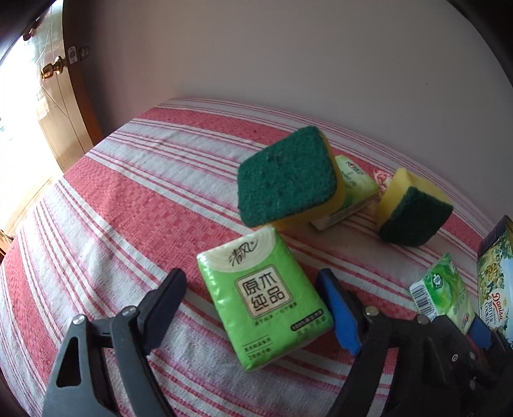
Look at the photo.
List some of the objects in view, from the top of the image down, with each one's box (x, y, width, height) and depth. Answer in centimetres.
- green and yellow sponge: [237, 126, 108, 104]; 10.6 cm
- green tissue packet: [311, 155, 68, 76]; 13.8 cm
- green tissue packet: [197, 226, 136, 144]; 8.6 cm

